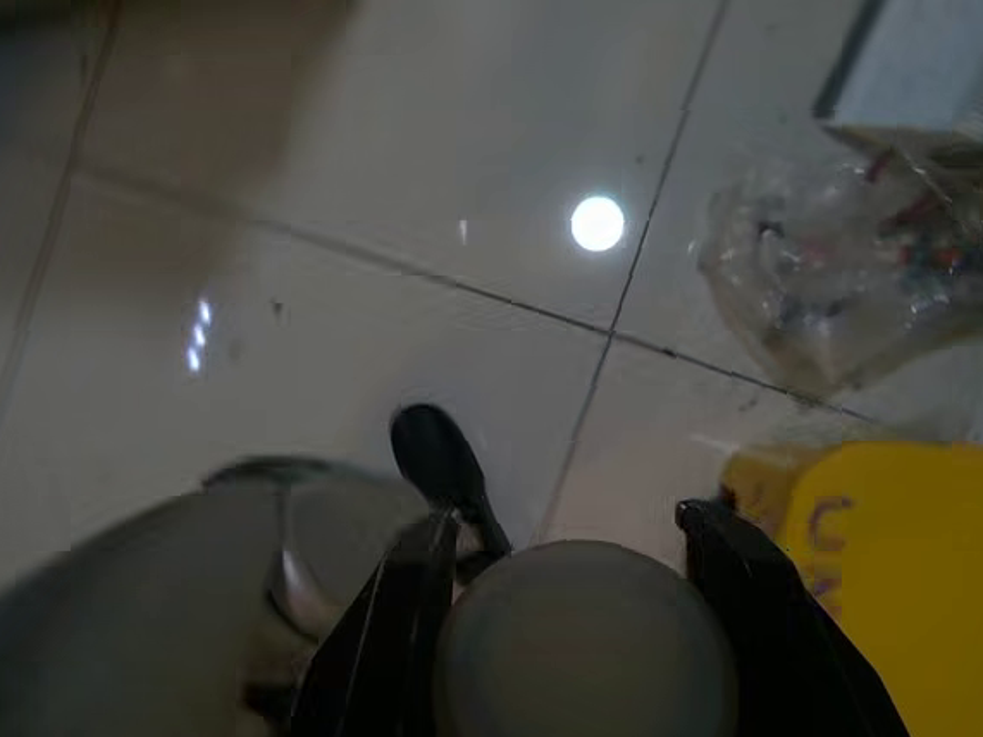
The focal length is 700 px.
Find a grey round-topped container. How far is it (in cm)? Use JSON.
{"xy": [586, 684], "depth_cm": 7.6}
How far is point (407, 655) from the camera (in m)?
0.072
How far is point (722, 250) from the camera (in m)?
0.622
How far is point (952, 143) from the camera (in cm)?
53.9
